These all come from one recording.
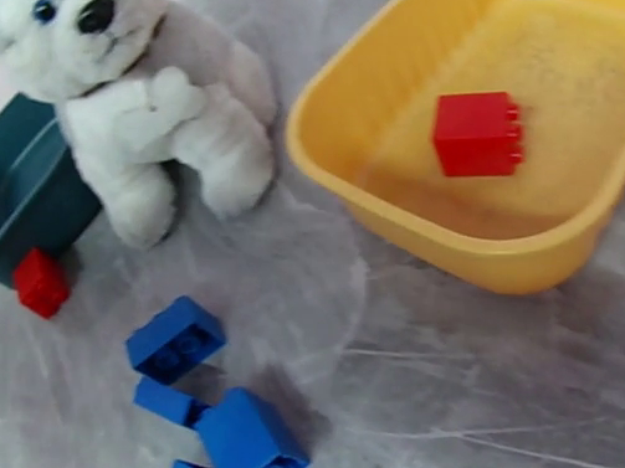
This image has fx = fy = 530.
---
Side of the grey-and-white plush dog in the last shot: left.
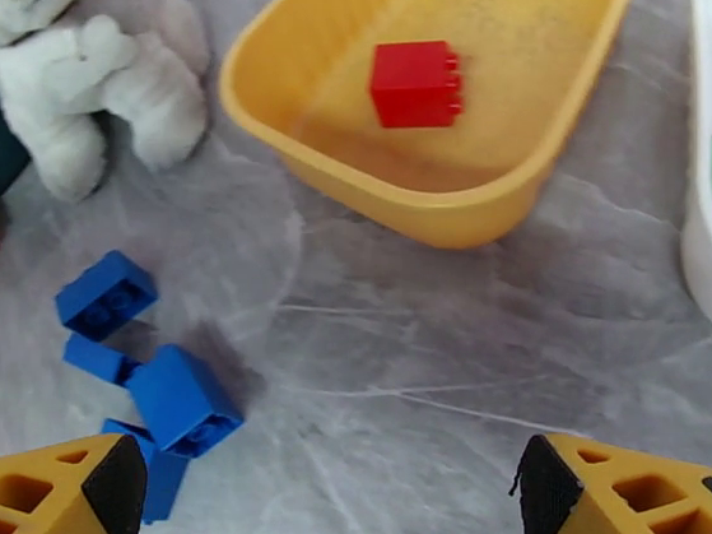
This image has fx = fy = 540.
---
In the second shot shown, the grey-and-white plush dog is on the left.
